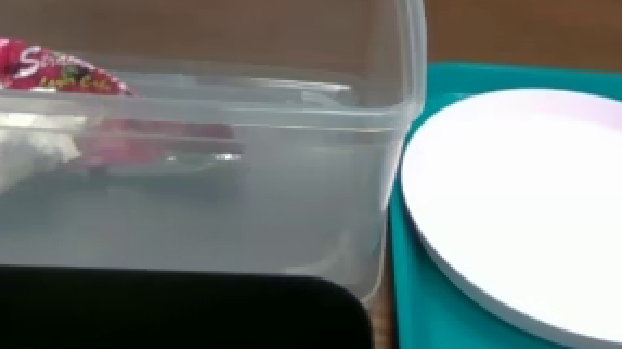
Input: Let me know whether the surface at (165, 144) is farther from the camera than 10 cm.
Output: Yep.
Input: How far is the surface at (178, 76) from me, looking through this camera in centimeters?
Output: About 42.8 cm.
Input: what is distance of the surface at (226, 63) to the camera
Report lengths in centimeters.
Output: About 42.5 cm.
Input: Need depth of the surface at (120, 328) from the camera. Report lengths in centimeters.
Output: About 26.7 cm.
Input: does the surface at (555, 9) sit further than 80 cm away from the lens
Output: Nope.
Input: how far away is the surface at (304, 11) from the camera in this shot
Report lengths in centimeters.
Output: About 39.8 cm.
